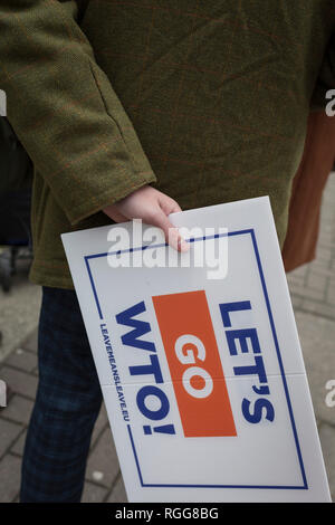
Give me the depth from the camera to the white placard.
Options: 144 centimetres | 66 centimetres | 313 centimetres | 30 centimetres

144 centimetres

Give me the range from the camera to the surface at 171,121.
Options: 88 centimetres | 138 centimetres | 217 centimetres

138 centimetres

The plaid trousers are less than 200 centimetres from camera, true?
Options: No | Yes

Yes

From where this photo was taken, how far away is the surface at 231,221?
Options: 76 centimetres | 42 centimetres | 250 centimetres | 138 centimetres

138 centimetres

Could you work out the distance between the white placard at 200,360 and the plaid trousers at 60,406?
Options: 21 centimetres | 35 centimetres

35 centimetres

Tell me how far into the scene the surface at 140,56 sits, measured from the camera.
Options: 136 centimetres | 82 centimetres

136 centimetres

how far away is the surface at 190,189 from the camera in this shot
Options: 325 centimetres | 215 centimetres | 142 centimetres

142 centimetres

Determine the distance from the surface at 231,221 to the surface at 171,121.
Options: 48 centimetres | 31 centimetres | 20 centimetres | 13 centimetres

20 centimetres

